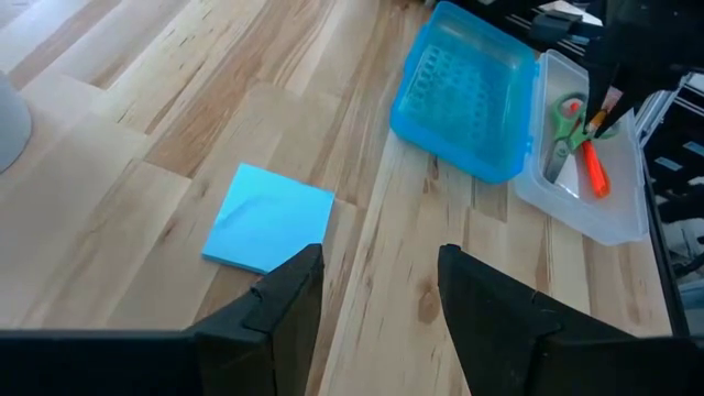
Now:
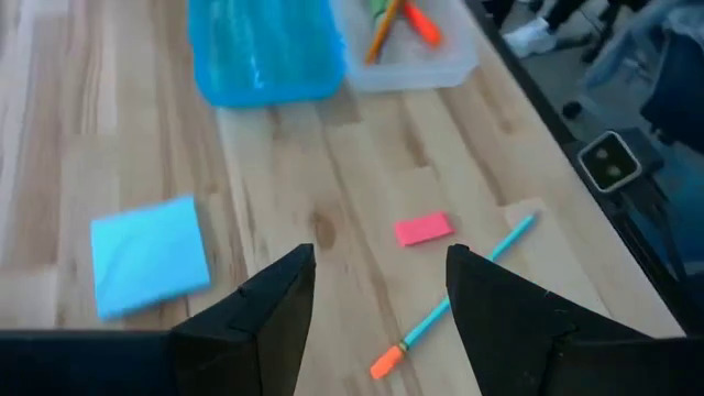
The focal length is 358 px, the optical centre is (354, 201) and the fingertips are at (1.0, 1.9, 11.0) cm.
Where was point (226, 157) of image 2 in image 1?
[376, 178]
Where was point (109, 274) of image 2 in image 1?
[231, 217]
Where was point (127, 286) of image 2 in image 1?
[238, 238]
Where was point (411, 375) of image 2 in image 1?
out of view
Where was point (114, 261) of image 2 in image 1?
[242, 208]
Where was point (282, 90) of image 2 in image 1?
[453, 151]
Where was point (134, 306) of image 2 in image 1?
[234, 263]
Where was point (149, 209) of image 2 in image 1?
[292, 182]
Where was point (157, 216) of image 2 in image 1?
[297, 192]
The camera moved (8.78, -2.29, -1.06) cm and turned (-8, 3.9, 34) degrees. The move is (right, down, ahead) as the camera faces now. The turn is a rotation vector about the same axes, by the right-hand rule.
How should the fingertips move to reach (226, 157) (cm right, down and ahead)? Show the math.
In image 1: (376, 178)
Lens distortion: small
Without the rotation = (376, 178) rotated by (8, -3.9, -34) degrees = (322, 128)
Shift in x = 322 - 226 = 96 px
Pixels from centre = 322 - 354 = -32 px
Depth = (focal length * move right - pixels from centre * move ahead) / shift = (358 * 8.78 - (-32) * (-1.06)) / 96 = (3143.24 - 33.92) / 96 = 3109.32 / 96 = 32.4 cm
Right of the camera = (x - centre x) * depth / focal length = (226 - 354) * 32.4 / 358 = -11.6 cm
Down from the camera = (y - centre y) * depth / focal length = (157 - 201) * 32.4 / 358 = -4.0 cm
Offset = (right, down, depth) - fingertips = (-11.6, -4.0, 32.4) - (1.0, 1.9, 11.0) = (-12.6, -5.9, 21.4) cm
Between the fingers? no
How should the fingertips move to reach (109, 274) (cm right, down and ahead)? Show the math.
In image 1: (231, 217)
Lens distortion: small
Without the rotation = (231, 217) rotated by (8, -3.9, -34) degrees = (222, 244)
Shift in x = 222 - 109 = 113 px
Pixels from centre = 222 - 354 = -132 px
Depth = (focal length * move right - pixels from centre * move ahead) / shift = (358 * 8.78 - (-132) * (-1.06)) / 113 = (3143.24 - 139.92) / 113 = 3003.32 / 113 = 26.6 cm
Right of the camera ~ -18.5 cm
Down from the camera ~ 5.5 cm
Offset = (right, down, depth) - fingertips = (-18.5, 5.5, 26.6) - (1.0, 1.9, 11.0) = (-19.5, 3.6, 15.6) cm
Between the fingers? no
